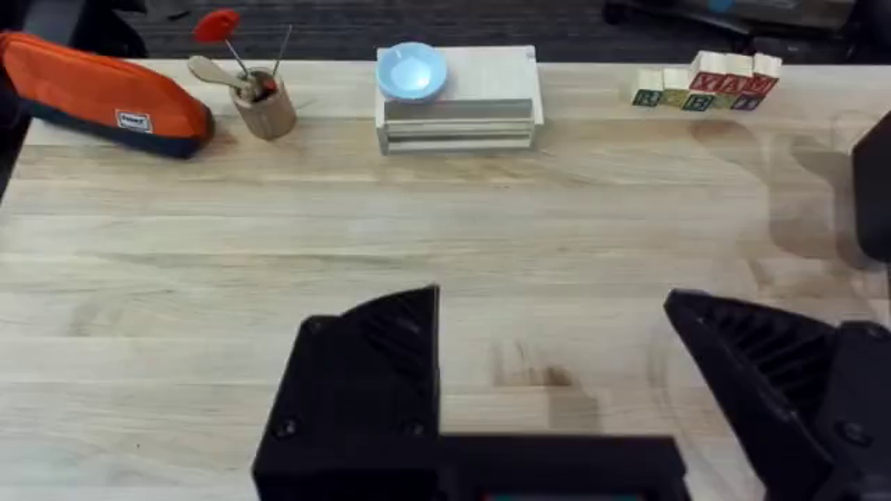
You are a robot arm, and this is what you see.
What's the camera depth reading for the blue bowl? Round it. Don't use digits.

Fifty-seven centimetres.

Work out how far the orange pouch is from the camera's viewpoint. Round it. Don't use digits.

Fifty-five centimetres.

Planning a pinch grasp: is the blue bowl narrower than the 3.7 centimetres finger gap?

No.

